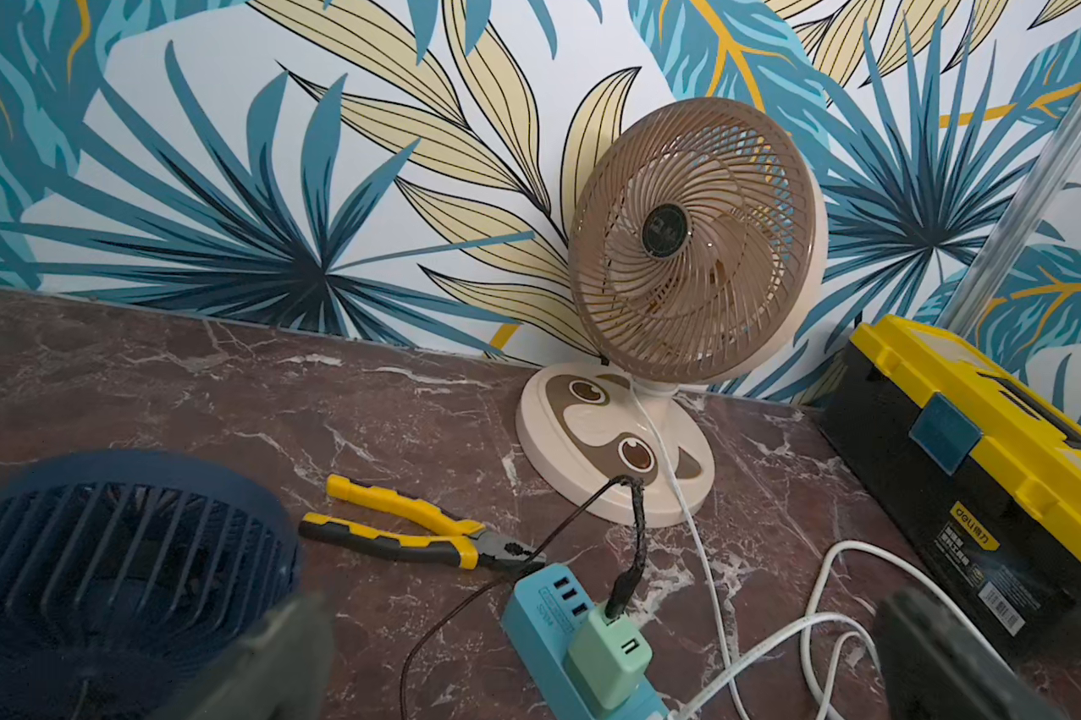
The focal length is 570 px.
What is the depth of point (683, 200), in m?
0.485
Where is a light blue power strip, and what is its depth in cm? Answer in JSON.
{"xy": [547, 608], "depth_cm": 38.9}
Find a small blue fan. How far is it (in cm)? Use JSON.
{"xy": [124, 559], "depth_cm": 22.8}
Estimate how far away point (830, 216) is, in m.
0.765
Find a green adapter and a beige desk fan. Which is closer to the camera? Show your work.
Green adapter: at (609, 655), depth: about 33.1 cm
Beige desk fan: at (699, 235), depth: about 47.0 cm
Depths: 33.1 < 47.0
Closer to the camera: green adapter
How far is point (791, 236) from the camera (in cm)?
43.6
